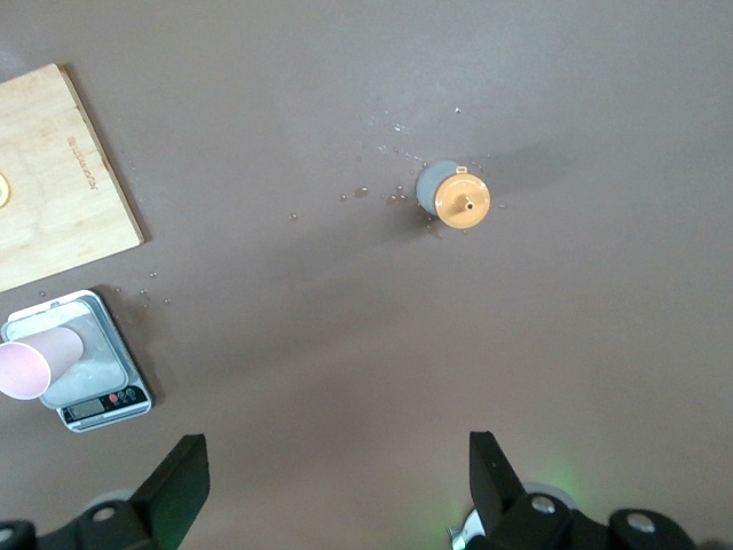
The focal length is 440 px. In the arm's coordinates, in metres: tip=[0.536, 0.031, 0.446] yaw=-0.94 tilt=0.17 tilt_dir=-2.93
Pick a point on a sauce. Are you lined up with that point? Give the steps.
Sauce: at (457, 194)
Where the gripper would land: (381, 231)
Offset right in the picture ≈ 0.080 m
Offset up in the picture ≈ 0.063 m
Picture right, in the arm's axes = (cos(yaw), sin(yaw)) = (cos(-0.94), sin(-0.94)) = (0.590, -0.808)
Picture up, in the arm's axes = (-sin(yaw), cos(yaw)) = (0.808, 0.590)
Move = offset right × picture right + offset up × picture up = 0.080 × (0.590, -0.808) + 0.063 × (0.808, 0.590) = (0.098, -0.027) m
Goal = tip + move = (0.536, 0.031) + (0.098, -0.027) = (0.634, 0.004) m
Distance to move = √(0.098² + (-0.027)²) = 0.102 m
Lined up (within 0.02 m)? 0.102 ≥ 0.02, so no
